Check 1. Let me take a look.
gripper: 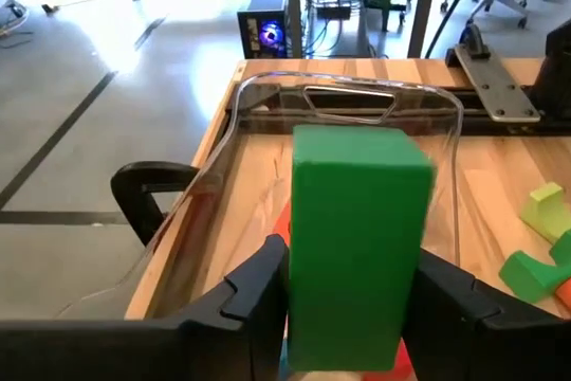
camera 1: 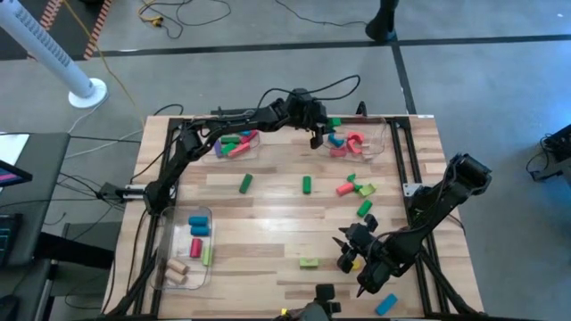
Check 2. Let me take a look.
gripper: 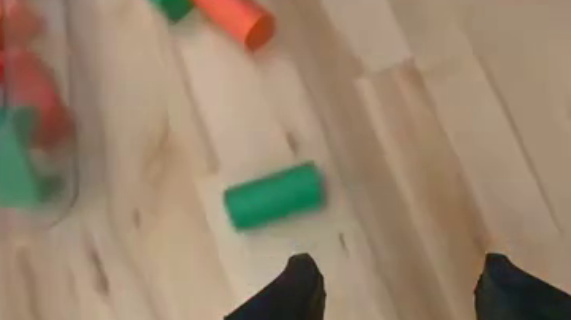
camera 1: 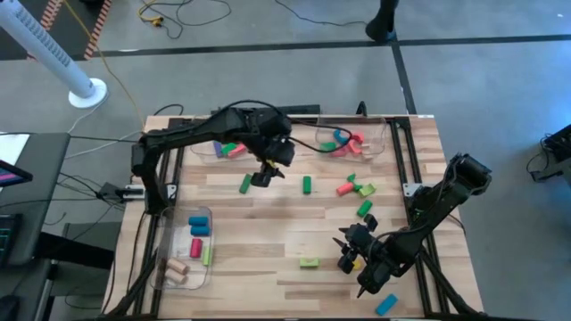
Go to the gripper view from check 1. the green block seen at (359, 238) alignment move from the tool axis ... 0.1 in to the right, 0.8 in up
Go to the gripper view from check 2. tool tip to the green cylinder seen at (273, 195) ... 8.8 in
